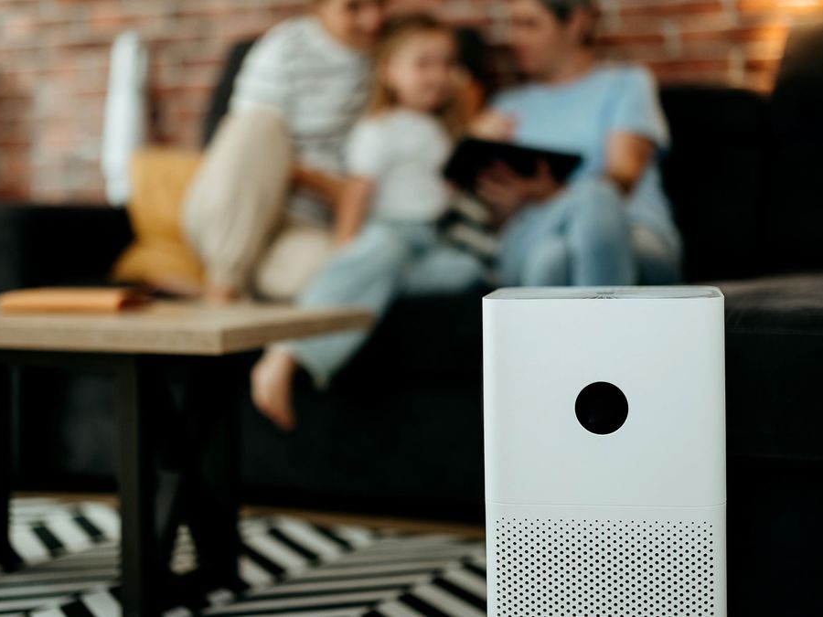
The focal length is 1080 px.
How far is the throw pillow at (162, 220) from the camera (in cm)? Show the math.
Edge pixels: (179, 148), (157, 286)
Real span ≈ 29.3 cm
Apparent span = √((179 − 157)² + (286 − 148)²) = 140 px
Distance from the camera = focal length × real span / apparent span = 1080 × 29.3 / 140 = 226.0 cm
